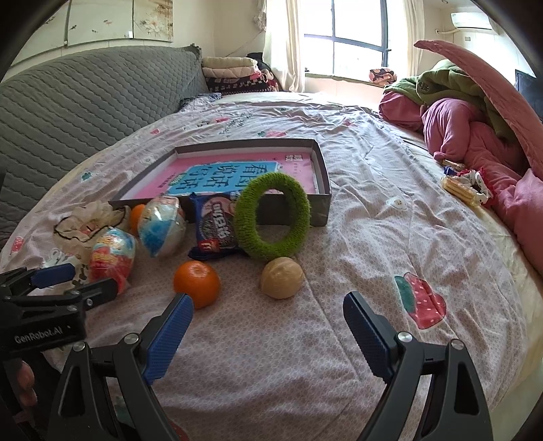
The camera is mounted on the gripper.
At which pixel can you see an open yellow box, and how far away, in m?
No open yellow box visible
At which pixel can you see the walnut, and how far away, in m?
[282, 277], 0.155 m
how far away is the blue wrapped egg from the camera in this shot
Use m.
0.172 m
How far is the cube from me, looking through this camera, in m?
Not visible
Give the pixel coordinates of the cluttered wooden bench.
No cluttered wooden bench visible
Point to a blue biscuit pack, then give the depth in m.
[216, 226], 0.189 m
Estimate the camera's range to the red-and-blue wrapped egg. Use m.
0.154 m
